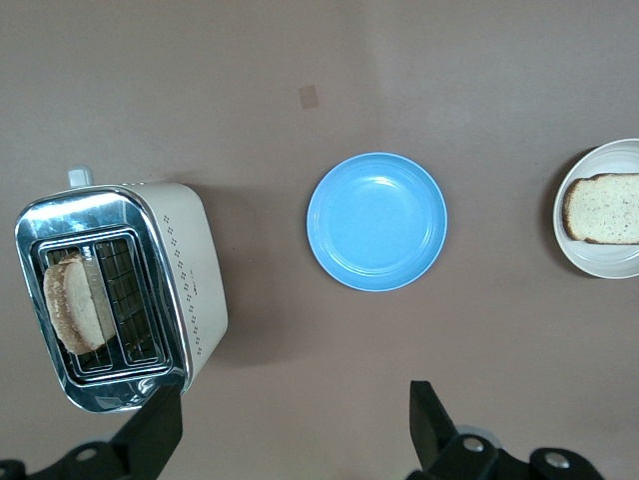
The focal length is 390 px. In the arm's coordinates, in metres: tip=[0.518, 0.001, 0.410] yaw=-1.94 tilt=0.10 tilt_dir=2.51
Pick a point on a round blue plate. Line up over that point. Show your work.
Round blue plate: at (375, 220)
Going straight down, the gripper lands at: (322, 234)
Error right in the image: about 0.078 m
Error up in the image: about 0.018 m
Image right, in the arm's axes = (cos(yaw), sin(yaw)) = (cos(-1.94), sin(-1.94)) = (-0.361, -0.933)
Image up, in the arm's axes = (-sin(yaw), cos(yaw)) = (0.933, -0.361)
Move = error right * image right + error up * image up = 0.078 * (-0.361, -0.933) + 0.018 * (0.933, -0.361) = (-0.011, -0.079) m
Target = tip + move = (0.518, 0.001) + (-0.011, -0.079) = (0.507, -0.078) m
Distance to move = sqrt((-0.011)^2 + (-0.079)^2) = 0.080 m
Already lined up (within 0.02 m)? 0.080 >= 0.02, so no
